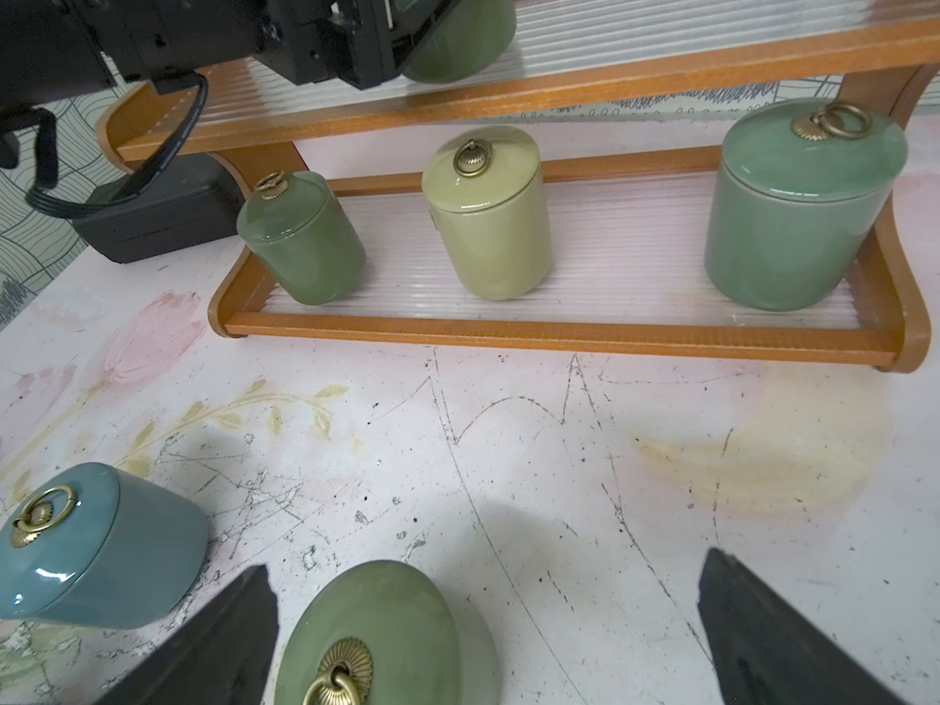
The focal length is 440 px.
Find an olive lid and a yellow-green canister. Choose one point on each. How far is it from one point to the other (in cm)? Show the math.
Olive lid: pixel (369, 652), depth ≈ 16.1 cm
Yellow-green canister: pixel (488, 220), depth ≈ 27.3 cm
Difference across the image ≈ 17.9 cm
Depth difference = 27.3 − 16.1 = 11.2 cm
Distance = √(difference across the image² + depth difference²) = √(17.9² + 11.2²) = 21.1 cm
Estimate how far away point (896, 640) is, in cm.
19.2
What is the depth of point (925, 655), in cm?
18.8
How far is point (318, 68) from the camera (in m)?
0.175
